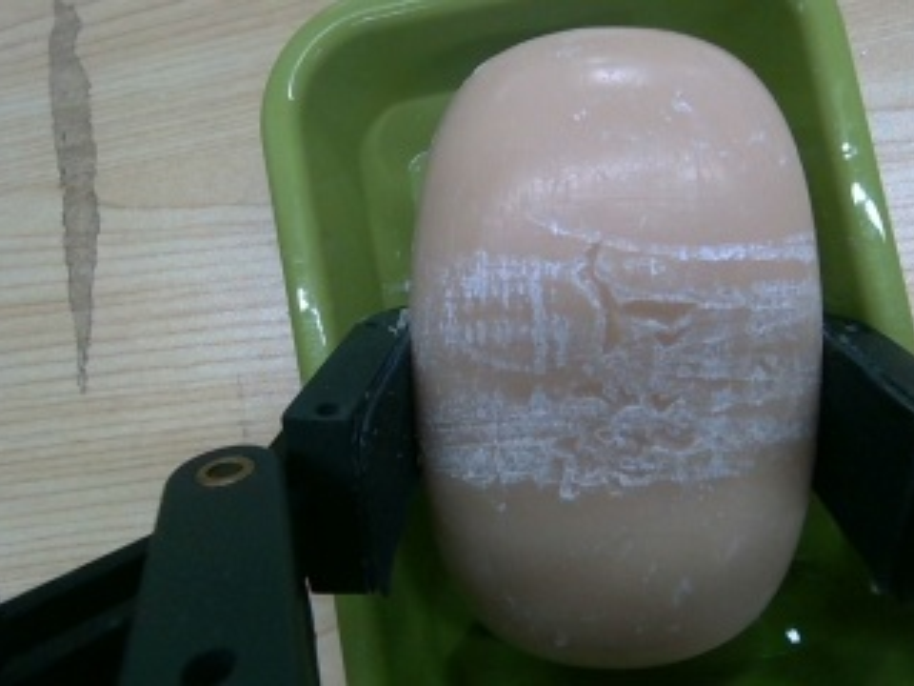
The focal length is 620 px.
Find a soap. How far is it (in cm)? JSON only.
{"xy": [615, 272], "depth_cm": 6.5}
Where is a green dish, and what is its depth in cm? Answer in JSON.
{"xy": [375, 64], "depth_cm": 10.7}
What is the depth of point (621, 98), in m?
0.069
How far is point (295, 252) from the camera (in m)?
0.098
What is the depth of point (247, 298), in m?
0.134
